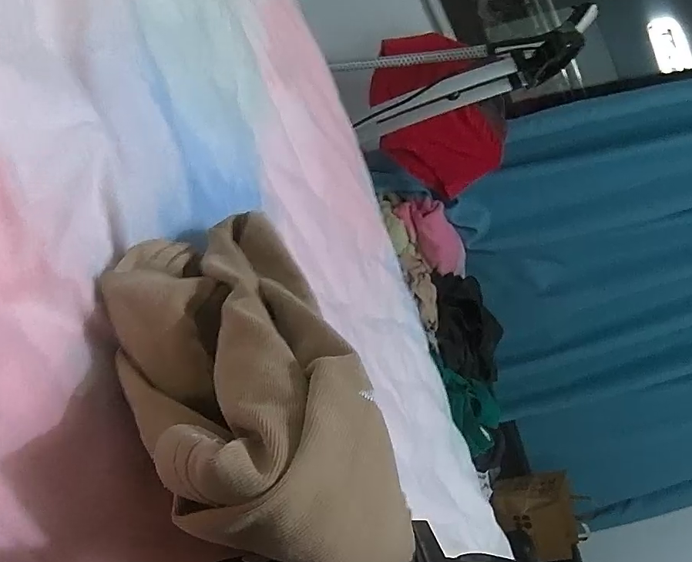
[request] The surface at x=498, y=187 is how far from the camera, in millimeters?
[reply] Looks like 1633 mm.
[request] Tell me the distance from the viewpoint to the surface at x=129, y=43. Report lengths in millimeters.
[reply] Estimated at 246 mm.
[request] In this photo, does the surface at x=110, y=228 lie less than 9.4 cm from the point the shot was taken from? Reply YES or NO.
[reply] NO
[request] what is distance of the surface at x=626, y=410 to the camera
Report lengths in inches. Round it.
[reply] Close to 72 in.
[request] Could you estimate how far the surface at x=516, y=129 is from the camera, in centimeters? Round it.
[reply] It's about 155 cm away.
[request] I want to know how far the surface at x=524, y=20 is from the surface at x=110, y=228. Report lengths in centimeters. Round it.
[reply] 179 cm
